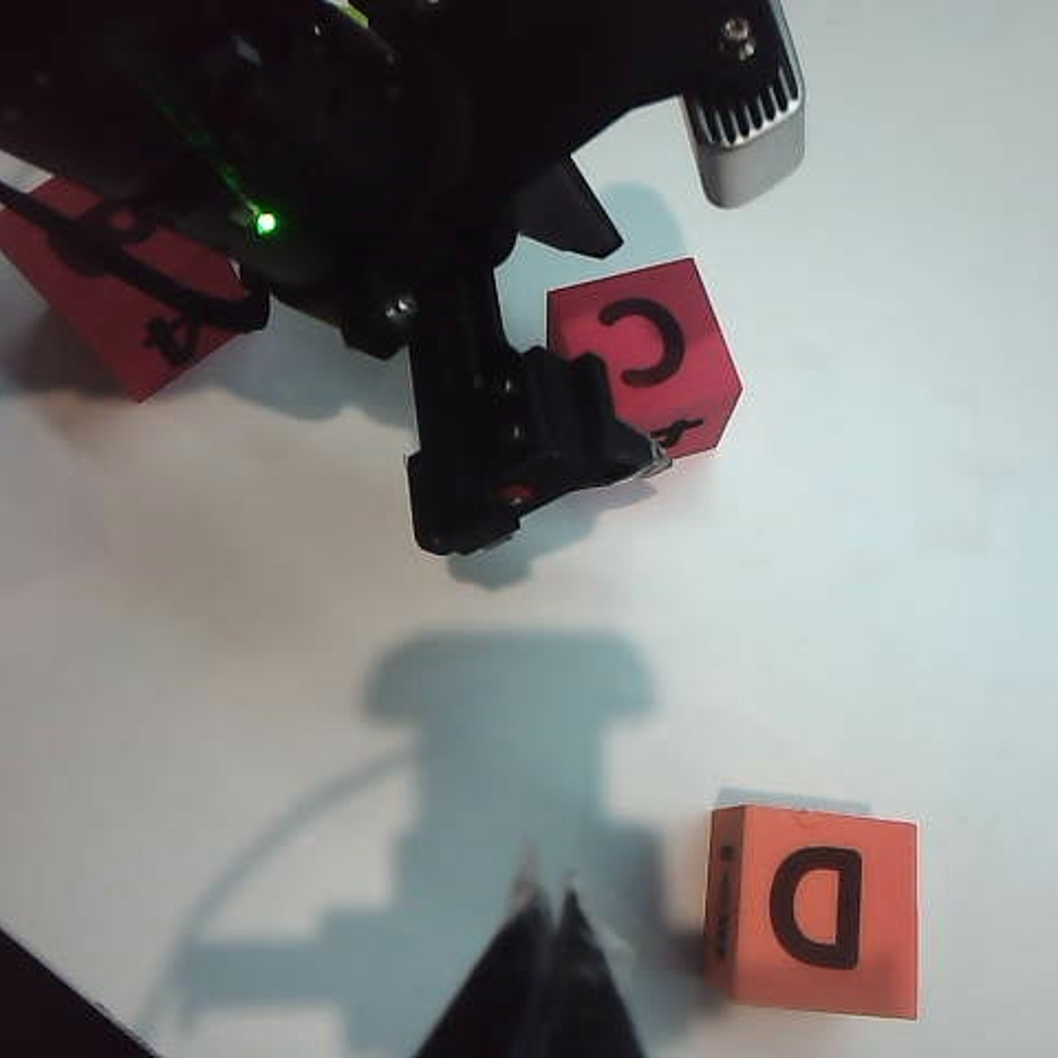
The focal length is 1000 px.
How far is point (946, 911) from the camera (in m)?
0.33
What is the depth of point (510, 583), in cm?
34.4
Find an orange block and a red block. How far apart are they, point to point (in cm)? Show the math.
Orange block: pixel (812, 891), depth: about 27.7 cm
Red block: pixel (649, 320), depth: about 32.4 cm
Gap in the image plane: about 17.3 cm
Depth gap = 32.4 - 27.7 = 4.7 cm
Total distance = sqrt(gap in the image plane^2 + depth gap^2) = sqrt(17.3^2 + 4.7^2) = 17.9 cm
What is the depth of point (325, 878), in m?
0.31
